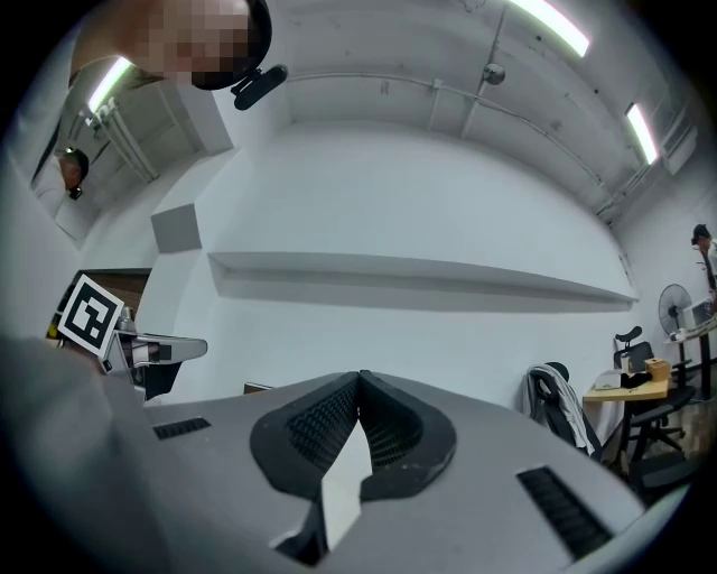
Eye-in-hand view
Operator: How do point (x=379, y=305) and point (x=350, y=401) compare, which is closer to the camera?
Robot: Point (x=350, y=401)
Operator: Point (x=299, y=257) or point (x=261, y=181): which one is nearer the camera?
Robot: Point (x=299, y=257)
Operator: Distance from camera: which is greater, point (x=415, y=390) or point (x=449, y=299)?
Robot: Point (x=449, y=299)
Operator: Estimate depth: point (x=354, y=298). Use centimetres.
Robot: About 69.0 cm
